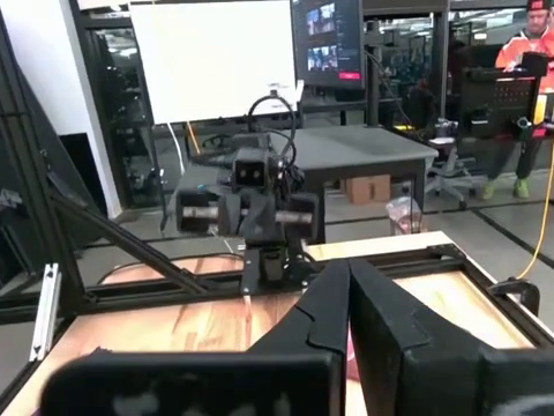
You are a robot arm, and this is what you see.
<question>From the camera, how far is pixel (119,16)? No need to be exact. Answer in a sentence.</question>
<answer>Seen from the camera, pixel (119,16) lies at a depth of 324 centimetres.</answer>
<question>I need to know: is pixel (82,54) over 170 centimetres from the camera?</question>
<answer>yes</answer>
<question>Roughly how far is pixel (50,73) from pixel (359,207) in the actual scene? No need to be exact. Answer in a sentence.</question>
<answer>The vector from pixel (50,73) to pixel (359,207) has a length of 267 centimetres.</answer>
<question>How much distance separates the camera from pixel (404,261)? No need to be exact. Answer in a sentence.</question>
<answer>The distance between the camera and pixel (404,261) comes out to 73 centimetres.</answer>
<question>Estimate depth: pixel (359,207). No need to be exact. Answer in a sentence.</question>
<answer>Measured from the camera, pixel (359,207) is 326 centimetres away.</answer>
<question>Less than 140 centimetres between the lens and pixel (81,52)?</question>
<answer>no</answer>
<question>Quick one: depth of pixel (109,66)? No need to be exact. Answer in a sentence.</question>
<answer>The camera sees pixel (109,66) at a depth of 341 centimetres.</answer>
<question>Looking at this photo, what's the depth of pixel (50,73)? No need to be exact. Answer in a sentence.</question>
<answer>Pixel (50,73) sits 303 centimetres from the camera.</answer>
